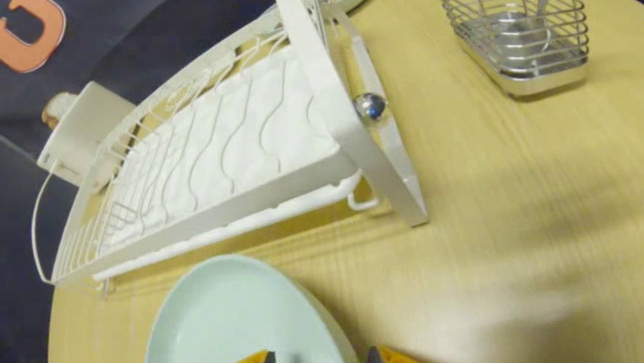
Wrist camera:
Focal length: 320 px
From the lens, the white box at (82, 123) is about 47.1 centimeters away.
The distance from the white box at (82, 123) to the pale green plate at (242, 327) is 55.5 centimeters.
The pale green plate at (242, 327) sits 17.2 centimeters from the camera.
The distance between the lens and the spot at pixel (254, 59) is 43.5 centimeters.
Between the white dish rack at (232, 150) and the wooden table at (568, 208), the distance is 27.3 centimeters.
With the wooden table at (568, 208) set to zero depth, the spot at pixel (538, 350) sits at -2.9 centimeters.
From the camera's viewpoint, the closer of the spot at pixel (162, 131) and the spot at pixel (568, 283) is the spot at pixel (568, 283).
